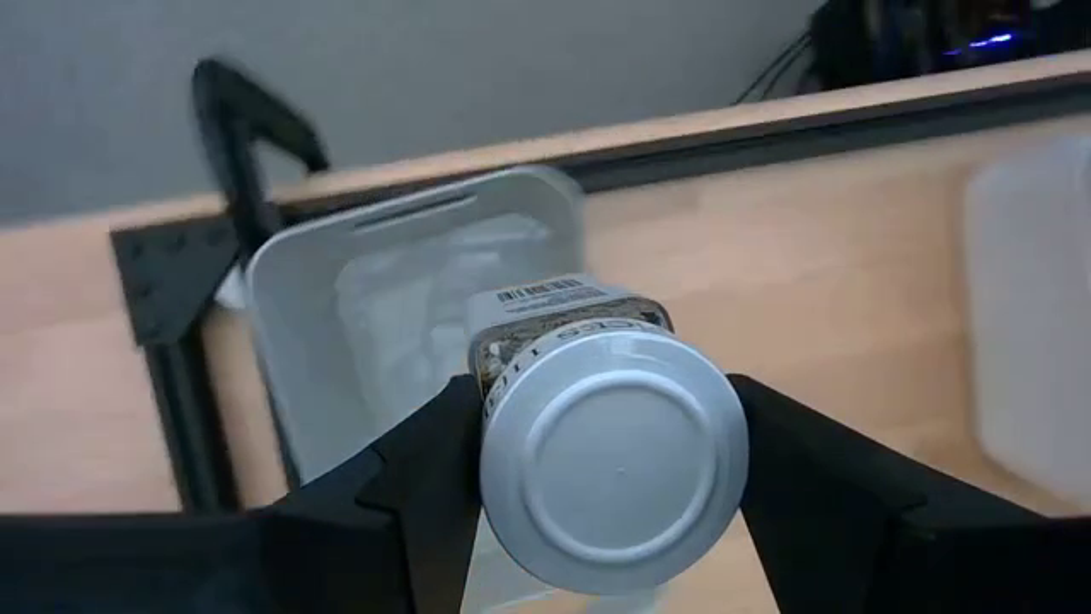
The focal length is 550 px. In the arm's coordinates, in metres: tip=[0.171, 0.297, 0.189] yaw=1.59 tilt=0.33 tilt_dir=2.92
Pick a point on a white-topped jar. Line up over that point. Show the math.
White-topped jar: at (609, 452)
Spot straight below the gripper: (600, 409)
Offset right in the picture ≈ -0.003 m
Offset up in the picture ≈ -0.002 m
Picture right, in the arm's axes = (cos(yaw), sin(yaw)) = (cos(1.59), sin(1.59)) = (-0.019, 1.000)
Picture up, in the arm's axes = (-sin(yaw), cos(yaw)) = (-1.000, -0.019)
Move = offset right × picture right + offset up × picture up = -0.003 × (-0.019, 1.000) + (-0.002) × (-1.000, -0.019) = (0.002, -0.003) m
Goal = tip + move = (0.171, 0.297) + (0.002, -0.003) = (0.173, 0.294) m
Length of the move = √(0.002² + (-0.003)²) = 0.004 m
Lined up before moving (within 0.02 m)? 0.004 < 0.02, so yes
